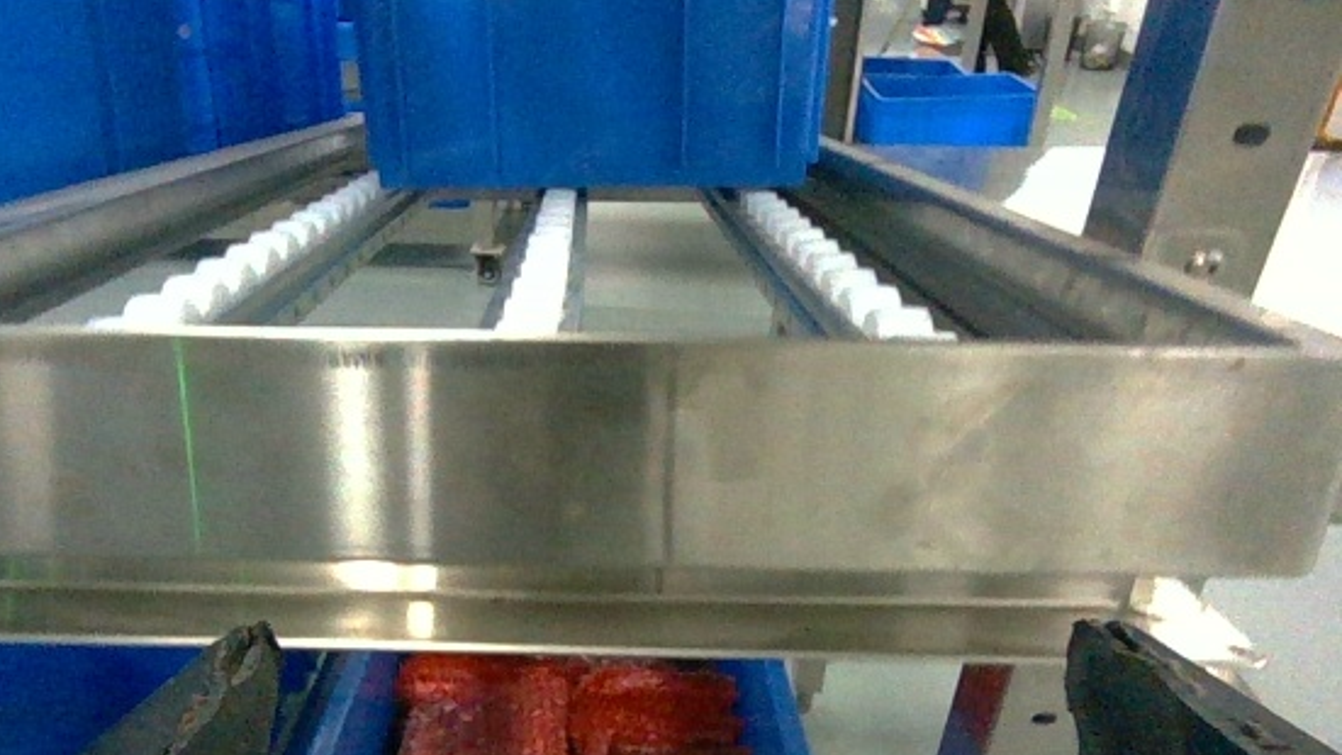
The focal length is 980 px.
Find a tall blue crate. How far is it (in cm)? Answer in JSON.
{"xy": [588, 10], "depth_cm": 66.2}
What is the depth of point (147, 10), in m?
0.67
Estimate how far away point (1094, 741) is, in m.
0.10
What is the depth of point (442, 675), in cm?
85.6
